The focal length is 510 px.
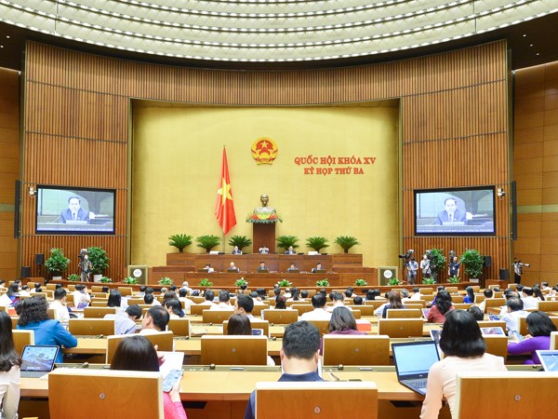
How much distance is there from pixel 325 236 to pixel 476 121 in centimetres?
636

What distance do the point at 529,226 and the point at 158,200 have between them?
13128 millimetres

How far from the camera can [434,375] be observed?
2.43 meters

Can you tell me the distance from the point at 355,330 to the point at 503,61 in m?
14.6

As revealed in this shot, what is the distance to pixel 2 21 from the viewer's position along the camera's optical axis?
14.0 meters

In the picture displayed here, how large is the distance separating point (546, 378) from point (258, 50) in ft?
56.4

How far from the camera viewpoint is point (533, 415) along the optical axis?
206 cm

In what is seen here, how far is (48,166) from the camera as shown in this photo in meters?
16.0

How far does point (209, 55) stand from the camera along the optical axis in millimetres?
17635

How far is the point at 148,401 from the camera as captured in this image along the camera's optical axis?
198cm

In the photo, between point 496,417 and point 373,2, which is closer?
point 496,417

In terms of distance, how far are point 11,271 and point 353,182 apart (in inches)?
486

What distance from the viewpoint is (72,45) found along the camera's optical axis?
16.3m

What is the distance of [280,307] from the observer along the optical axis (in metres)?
6.54

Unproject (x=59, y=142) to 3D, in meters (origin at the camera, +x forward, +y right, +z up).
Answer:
(16.26, -7.01, 2.13)

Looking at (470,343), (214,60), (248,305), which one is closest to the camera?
(470,343)

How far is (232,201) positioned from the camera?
60.5 feet

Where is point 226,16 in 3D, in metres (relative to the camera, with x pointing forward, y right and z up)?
(16.77, -1.73, 6.35)

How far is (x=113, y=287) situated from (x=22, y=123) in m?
7.20

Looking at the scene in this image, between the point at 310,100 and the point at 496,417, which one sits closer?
the point at 496,417

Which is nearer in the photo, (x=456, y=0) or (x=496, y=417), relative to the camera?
(x=496, y=417)

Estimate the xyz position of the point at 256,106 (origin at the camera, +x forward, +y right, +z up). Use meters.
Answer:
(18.82, -0.84, 3.79)

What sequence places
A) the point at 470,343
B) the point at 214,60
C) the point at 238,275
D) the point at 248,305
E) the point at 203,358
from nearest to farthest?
the point at 470,343, the point at 203,358, the point at 248,305, the point at 238,275, the point at 214,60
